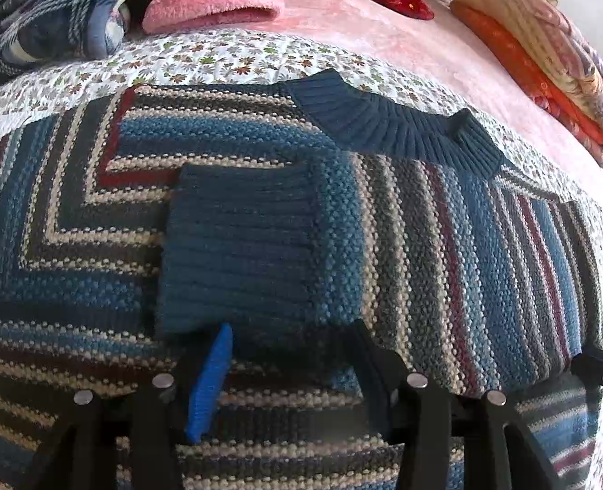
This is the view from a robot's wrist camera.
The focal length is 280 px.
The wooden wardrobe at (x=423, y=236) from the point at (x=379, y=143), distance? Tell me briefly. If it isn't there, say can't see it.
can't see it

